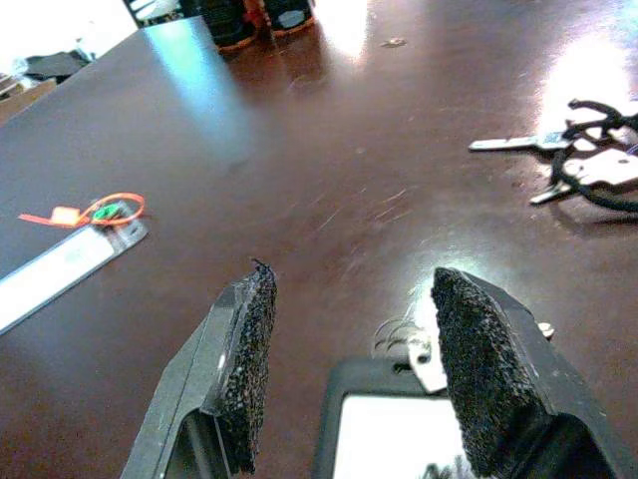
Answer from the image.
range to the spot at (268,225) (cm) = 25.4
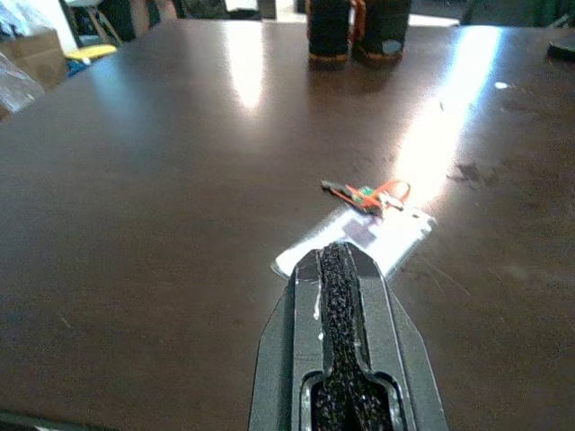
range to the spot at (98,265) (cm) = 24.2
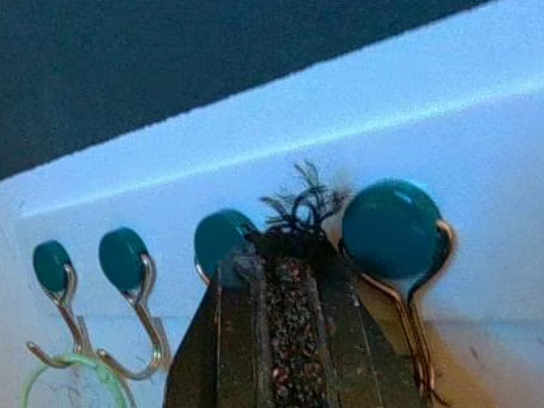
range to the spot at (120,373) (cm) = 17.4
